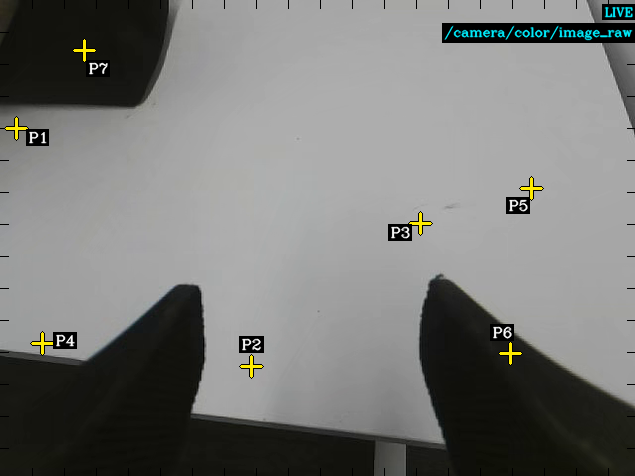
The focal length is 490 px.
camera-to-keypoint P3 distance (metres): 0.371
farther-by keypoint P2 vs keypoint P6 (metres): 0.227
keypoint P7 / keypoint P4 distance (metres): 0.232
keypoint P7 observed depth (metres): 0.396
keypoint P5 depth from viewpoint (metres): 0.393
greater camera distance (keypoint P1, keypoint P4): keypoint P1
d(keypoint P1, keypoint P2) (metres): 0.283
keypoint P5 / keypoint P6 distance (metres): 0.340
